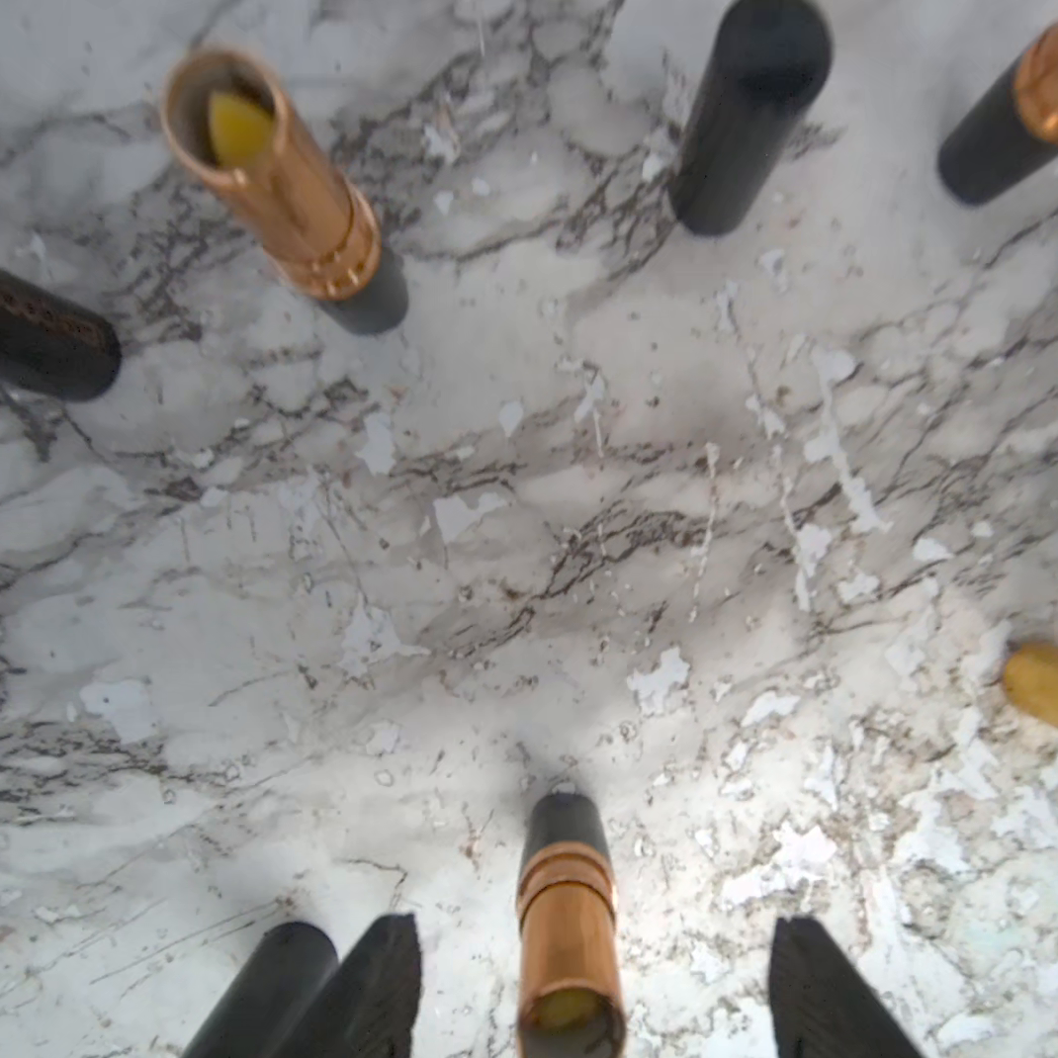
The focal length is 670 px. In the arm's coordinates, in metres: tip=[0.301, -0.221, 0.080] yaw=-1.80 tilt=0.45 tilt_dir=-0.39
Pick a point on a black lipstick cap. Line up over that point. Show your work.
Black lipstick cap: pixel (767, 67)
Going straight down, the gripper lands at: (574, 834)
Gap right in the image ≈ 0.031 m
Gap up in the image ≈ 0.127 m
Image right, in the arm's axes = (cos(yaw), sin(yaw)) = (cos(-1.80), sin(-1.80)) = (-0.227, -0.974)
Image up, in the arm's axes = (-sin(yaw), cos(yaw)) = (0.974, -0.227)
Move = gap right × image right + gap up × image up = 0.031 × (-0.227, -0.974) + 0.127 × (0.974, -0.227) = (0.117, -0.059) m
Target = tip + move = (0.301, -0.221) + (0.117, -0.059) = (0.418, -0.280) m
Length of the move = √(0.117² + (-0.059)²) = 0.131 m
Lined up before moving (within 0.02 m)? 0.131 ≥ 0.02, so no
